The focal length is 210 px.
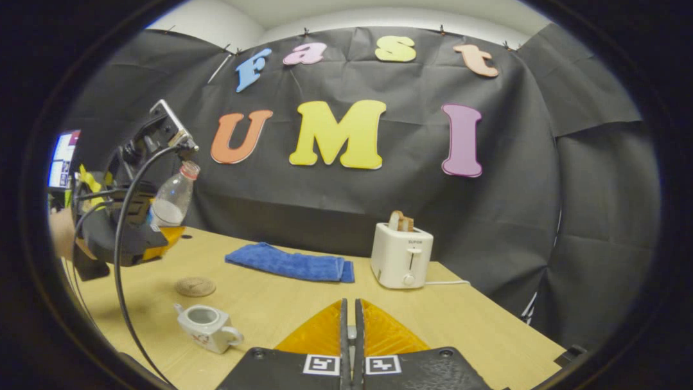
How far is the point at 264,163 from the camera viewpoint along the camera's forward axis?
822 mm

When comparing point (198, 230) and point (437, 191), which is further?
point (198, 230)

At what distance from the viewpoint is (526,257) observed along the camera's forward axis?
22.00 inches

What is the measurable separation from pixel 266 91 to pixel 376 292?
103.3 centimetres

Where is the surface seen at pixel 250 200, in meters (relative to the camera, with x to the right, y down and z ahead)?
(-0.393, 0.015, 0.807)

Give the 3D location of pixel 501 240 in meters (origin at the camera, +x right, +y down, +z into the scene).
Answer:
(0.565, 0.162, 0.602)

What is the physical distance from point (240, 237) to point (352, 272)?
552mm

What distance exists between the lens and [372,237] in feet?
2.439

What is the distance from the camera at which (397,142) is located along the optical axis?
0.725m

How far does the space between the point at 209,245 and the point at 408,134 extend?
849mm

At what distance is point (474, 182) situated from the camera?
647mm

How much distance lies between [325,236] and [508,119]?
90.2 cm

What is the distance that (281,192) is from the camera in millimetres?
797

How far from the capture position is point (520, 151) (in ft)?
1.938

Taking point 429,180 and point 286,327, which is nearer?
point 286,327

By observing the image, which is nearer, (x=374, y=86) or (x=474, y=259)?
(x=474, y=259)

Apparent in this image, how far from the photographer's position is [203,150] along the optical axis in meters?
0.819

